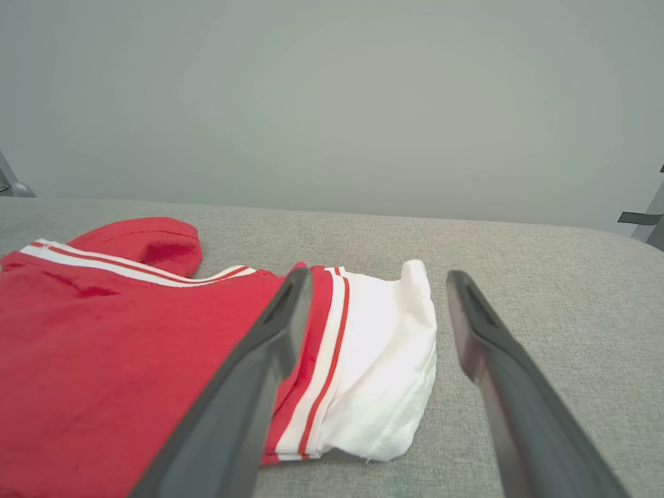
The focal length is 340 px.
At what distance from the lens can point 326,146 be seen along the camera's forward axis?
541 millimetres

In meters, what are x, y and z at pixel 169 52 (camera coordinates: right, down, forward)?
(-0.235, -0.284, 0.505)

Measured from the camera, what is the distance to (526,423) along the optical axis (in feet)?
0.192

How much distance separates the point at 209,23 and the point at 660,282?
2.000 ft

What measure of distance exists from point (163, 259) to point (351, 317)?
165mm

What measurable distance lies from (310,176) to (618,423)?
0.501m

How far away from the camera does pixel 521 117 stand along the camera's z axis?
451 mm

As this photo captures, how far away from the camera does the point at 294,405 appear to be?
172 mm

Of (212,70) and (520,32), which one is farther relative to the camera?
(212,70)

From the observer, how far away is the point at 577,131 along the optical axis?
446mm

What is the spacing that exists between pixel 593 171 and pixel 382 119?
332mm

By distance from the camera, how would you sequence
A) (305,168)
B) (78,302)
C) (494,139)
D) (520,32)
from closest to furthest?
(78,302)
(520,32)
(494,139)
(305,168)

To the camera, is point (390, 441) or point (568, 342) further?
point (568, 342)

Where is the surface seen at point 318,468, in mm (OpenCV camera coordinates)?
(-6, 107, 165)

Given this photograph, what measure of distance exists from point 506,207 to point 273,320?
0.550 metres

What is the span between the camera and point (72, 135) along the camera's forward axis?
2.061 ft

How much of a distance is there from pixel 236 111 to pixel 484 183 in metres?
0.404

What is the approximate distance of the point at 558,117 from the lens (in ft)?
1.449

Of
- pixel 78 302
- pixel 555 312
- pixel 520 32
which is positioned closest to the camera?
pixel 78 302

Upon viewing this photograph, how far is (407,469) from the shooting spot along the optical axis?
162 millimetres

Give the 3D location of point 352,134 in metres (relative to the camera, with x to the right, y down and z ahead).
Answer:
(0.032, -0.176, 0.519)

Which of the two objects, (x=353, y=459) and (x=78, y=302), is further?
(x=78, y=302)

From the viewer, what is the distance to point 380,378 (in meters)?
0.174
